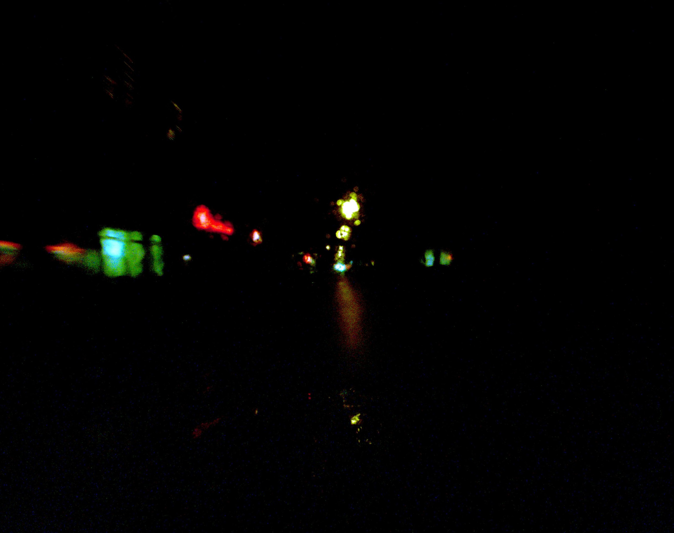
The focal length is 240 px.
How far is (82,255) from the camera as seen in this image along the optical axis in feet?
28.7

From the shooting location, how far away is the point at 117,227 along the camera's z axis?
9500mm

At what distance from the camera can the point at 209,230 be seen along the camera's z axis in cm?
1312

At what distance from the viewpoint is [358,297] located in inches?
455

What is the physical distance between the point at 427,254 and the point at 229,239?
62.4ft

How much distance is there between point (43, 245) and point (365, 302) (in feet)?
31.3

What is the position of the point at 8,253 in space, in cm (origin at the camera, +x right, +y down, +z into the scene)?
(-946, -44, 678)

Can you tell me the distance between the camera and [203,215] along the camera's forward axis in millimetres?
12301

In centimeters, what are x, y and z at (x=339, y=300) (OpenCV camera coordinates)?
(4, 146, 1087)

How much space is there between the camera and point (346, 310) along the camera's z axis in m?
8.55

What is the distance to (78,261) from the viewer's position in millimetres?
8354

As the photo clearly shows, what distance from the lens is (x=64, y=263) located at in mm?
7975

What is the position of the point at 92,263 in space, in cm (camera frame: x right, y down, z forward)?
(-920, -22, 885)

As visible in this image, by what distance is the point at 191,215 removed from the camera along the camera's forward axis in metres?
11.6
